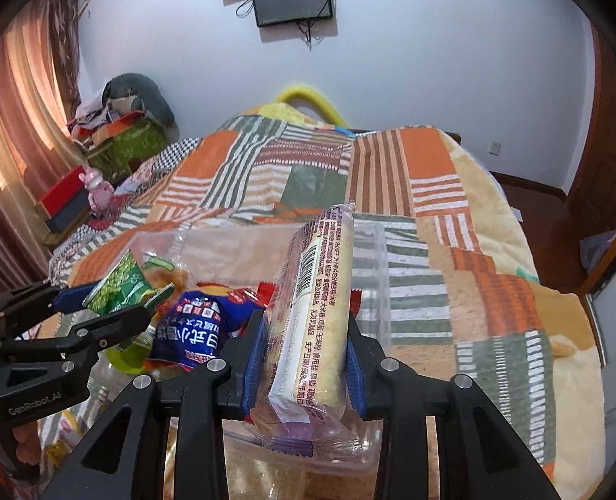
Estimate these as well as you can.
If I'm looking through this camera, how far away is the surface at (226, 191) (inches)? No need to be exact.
19 in
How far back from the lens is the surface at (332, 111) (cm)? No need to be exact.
128 cm
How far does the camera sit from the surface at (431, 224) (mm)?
371 mm
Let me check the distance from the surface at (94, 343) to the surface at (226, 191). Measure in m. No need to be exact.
0.44 m
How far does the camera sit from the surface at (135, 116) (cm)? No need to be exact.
115 cm
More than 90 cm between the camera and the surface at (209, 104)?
yes
